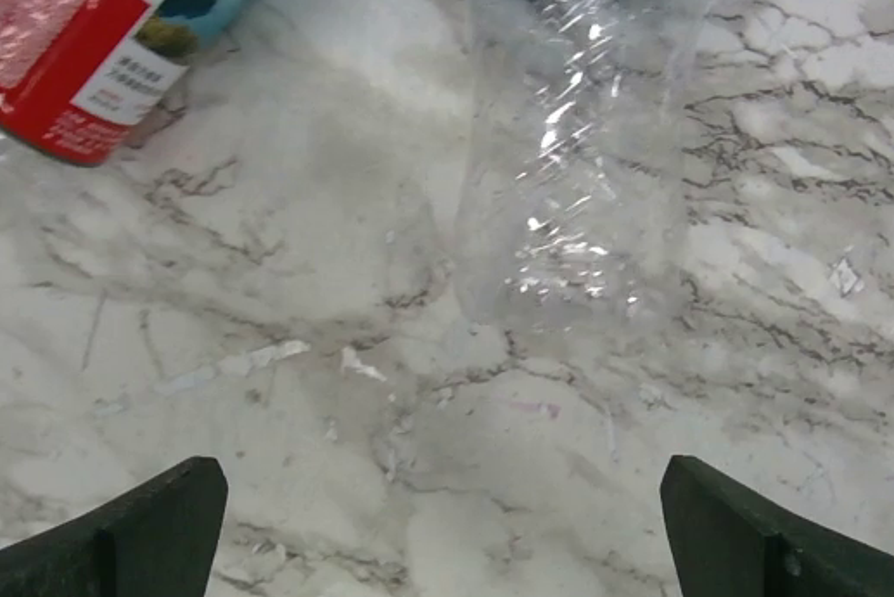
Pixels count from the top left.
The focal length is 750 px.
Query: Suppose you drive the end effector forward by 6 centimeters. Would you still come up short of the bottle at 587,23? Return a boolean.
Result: true
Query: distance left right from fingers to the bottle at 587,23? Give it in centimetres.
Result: right 4.3 centimeters
